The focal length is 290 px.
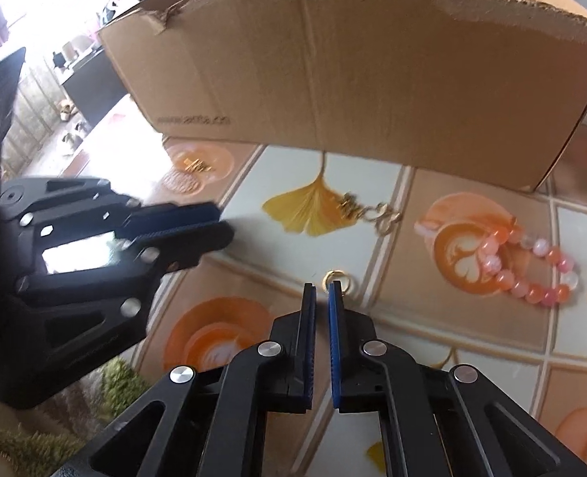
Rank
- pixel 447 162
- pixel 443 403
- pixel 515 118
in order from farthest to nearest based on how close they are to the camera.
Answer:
pixel 447 162
pixel 515 118
pixel 443 403

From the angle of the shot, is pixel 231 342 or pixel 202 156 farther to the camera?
pixel 202 156

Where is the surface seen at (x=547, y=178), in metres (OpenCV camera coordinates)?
(0.163, -0.037, 0.129)

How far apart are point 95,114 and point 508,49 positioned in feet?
5.022

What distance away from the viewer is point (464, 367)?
0.062 metres

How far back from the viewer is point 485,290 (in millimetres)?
112

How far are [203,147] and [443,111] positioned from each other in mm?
162

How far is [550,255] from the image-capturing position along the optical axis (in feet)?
0.342

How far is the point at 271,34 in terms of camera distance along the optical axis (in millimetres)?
107

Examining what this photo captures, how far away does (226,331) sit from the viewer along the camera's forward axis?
0.130m

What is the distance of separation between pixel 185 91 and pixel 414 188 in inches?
6.07

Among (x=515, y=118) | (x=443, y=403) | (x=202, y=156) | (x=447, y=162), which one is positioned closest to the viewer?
(x=443, y=403)

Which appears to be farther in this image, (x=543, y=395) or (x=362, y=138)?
(x=362, y=138)

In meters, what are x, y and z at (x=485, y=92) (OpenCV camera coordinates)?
(0.082, -0.063, 0.092)

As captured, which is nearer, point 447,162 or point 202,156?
point 447,162

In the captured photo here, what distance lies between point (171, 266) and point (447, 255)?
0.423 feet

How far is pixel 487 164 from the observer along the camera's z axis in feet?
0.416

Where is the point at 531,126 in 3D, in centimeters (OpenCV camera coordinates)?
(11.0, -5.2, 9.3)

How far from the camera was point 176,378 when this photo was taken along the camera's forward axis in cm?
6.8

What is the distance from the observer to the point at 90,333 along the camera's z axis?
0.077m

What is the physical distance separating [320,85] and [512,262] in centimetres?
13.2

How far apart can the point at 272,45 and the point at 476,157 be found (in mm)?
119

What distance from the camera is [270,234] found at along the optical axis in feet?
0.495
